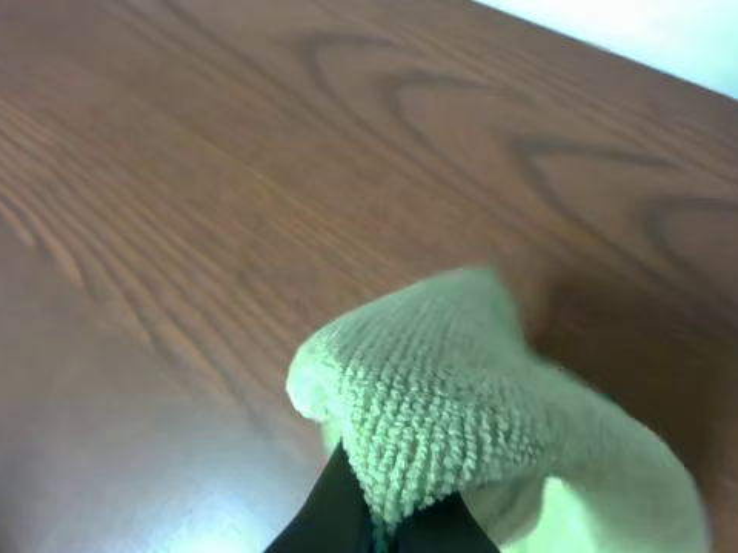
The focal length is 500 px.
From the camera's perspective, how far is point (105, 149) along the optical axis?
410 mm

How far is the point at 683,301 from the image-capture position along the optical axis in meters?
0.282

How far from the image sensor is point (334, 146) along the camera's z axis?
14.40 inches

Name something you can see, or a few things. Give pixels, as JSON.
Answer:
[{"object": "green cloth", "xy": [434, 407]}]

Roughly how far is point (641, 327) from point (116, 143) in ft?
1.341

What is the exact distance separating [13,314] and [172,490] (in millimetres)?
186

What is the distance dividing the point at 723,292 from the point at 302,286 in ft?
0.833

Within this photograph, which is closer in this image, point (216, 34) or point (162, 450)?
point (162, 450)

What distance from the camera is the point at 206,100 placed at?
1.329 ft

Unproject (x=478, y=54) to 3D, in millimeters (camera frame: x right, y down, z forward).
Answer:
(83, -167, 370)

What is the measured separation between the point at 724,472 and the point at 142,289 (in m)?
0.370

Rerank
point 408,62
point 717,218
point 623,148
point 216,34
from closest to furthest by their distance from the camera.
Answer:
point 717,218 < point 623,148 < point 408,62 < point 216,34

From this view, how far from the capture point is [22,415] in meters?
0.338

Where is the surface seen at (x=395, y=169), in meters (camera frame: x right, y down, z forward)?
(0.019, -0.075, 0.349)

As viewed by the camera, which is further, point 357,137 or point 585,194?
point 357,137

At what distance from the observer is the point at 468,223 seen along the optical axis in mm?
325

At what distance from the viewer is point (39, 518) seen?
0.311 metres

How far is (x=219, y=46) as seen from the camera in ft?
1.391
